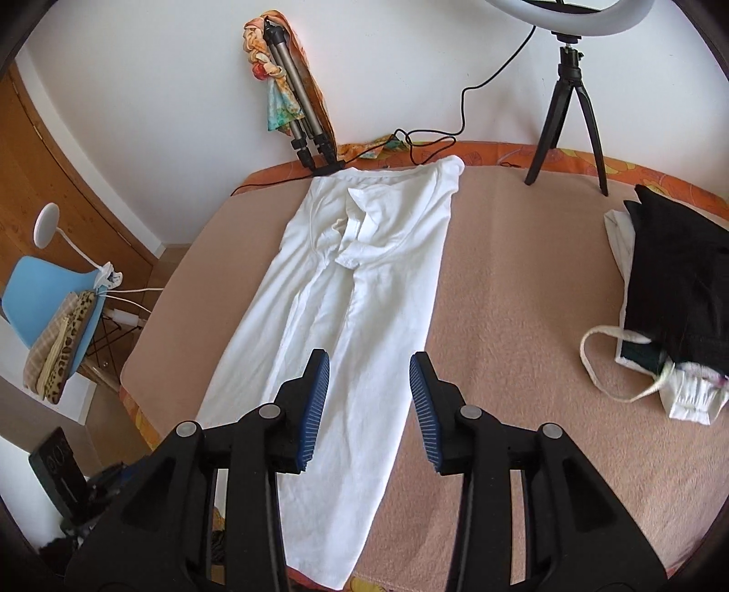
Of point (557, 384) and point (590, 173), the camera is closer to point (557, 384).
The photo places point (424, 172) at a depth of 38 centimetres.
Looking through the camera, point (368, 359) is about 25 centimetres away.
